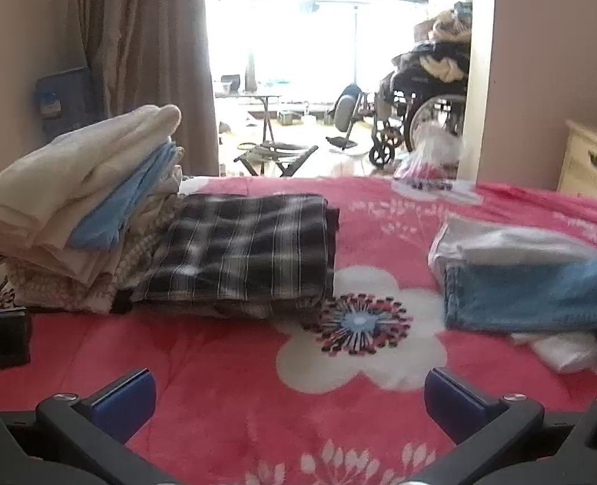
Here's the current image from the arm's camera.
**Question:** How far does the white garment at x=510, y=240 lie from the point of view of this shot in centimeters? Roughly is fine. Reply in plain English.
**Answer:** Somewhere near 55 cm.

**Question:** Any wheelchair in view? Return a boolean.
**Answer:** true

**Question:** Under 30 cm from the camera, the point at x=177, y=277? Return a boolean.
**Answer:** false

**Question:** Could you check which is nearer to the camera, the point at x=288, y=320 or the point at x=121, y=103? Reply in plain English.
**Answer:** Looks like the point at x=288, y=320.

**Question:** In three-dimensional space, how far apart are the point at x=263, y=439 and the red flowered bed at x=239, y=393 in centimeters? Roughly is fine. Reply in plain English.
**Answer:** It's about 6 cm.

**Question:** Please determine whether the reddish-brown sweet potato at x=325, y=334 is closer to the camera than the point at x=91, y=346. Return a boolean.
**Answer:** I don't see the reddish-brown sweet potato anywhere in the frame.

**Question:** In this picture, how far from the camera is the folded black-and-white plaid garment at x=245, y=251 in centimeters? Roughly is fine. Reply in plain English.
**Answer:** Roughly 49 cm.

